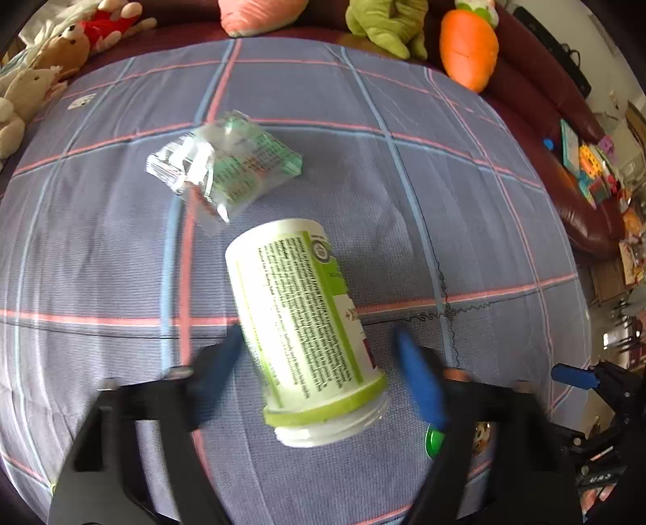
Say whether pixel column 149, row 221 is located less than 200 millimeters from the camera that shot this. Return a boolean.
true
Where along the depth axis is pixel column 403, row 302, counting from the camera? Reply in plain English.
In this image, the depth of pixel column 403, row 302 is roughly 155 millimeters.
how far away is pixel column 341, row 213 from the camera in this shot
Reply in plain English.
The depth of pixel column 341, row 213 is 169 millimeters.
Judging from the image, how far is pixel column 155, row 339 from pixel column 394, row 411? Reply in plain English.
distance from pixel column 155, row 339 to pixel column 394, row 411 is roughly 148 millimeters
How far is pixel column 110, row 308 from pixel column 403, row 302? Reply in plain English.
The actual distance between pixel column 110, row 308 and pixel column 403, row 302 is close to 190 millimeters.
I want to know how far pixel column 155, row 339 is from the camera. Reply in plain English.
Pixel column 155, row 339 sits 114 millimeters from the camera.
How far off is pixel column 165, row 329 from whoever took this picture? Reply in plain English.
From the lens, pixel column 165, row 329 is about 118 millimeters away.
